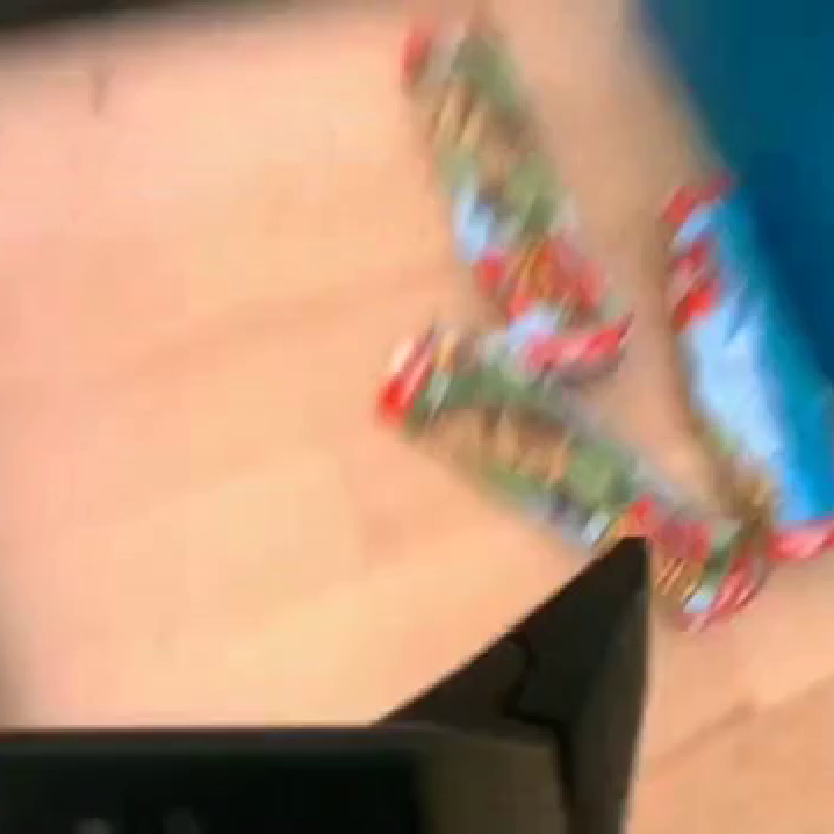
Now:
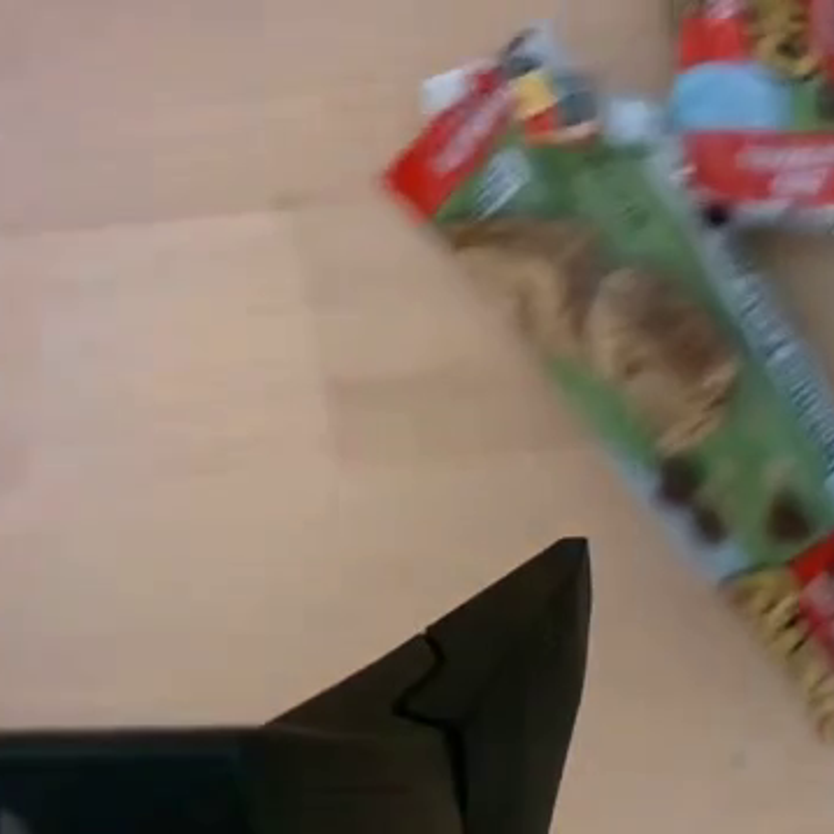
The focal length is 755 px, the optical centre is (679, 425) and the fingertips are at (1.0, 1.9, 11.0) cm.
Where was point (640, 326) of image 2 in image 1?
[517, 429]
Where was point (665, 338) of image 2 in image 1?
[536, 425]
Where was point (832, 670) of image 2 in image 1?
[665, 561]
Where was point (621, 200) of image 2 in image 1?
[494, 385]
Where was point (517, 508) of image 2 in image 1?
[471, 555]
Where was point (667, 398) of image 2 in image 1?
[538, 453]
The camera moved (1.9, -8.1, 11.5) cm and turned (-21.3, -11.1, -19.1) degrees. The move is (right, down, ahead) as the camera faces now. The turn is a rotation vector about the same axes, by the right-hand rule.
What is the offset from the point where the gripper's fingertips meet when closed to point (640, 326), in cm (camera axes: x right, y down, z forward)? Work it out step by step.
Same point in image 1: (517, 429)
Lens distortion: small
With the camera's turn undone = (517, 429) rotated by (21.3, 11.1, 19.1) degrees = (715, 110)
Parallax in y = 110 - 326 = -216 px
Pixels from centre = 110 - 425 = -315 px
Depth = (focal length * move down - pixels from centre * move ahead) / parallax = (755 * (-8.1) - (-315) * 11.5) / (-216) = (-6115.5 - (-3622.5)) / (-216) = -2493 / (-216) = 11.5 cm
Right of the camera = (x - centre x) * depth / focal length = (640 - 679) * 11.5 / 755 = -0.6 cm
Down from the camera = (y - centre y) * depth / focal length = (326 - 425) * 11.5 / 755 = -1.5 cm
Offset = (right, down, depth) - fingertips = (-0.6, -1.5, 11.5) - (1.0, 1.9, 11.0) = (-1.6, -3.4, 0.5) cm
Between the fingers? no
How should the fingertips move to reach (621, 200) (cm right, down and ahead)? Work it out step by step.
Same point in image 1: (494, 385)
Lens distortion: small
With the camera's turn undone = (494, 385) rotated by (21.3, 11.1, 19.1) degrees = (706, 53)
Parallax in y = 53 - 200 = -147 px
Pixels from centre = 53 - 425 = -372 px
Depth = (focal length * move down - pixels from centre * move ahead) / parallax = (755 * (-8.1) - (-372) * 11.5) / (-147) = (-6115.5 - (-4278)) / (-147) = -1837.5 / (-147) = 12.5 cm
Right of the camera = (x - centre x) * depth / focal length = (621 - 679) * 12.5 / 755 = -1.0 cm
Down from the camera = (y - centre y) * depth / focal length = (200 - 425) * 12.5 / 755 = -3.7 cm
Offset = (right, down, depth) - fingertips = (-1.0, -3.7, 12.5) - (1.0, 1.9, 11.0) = (-2.0, -5.6, 1.5) cm
Between the fingers? no
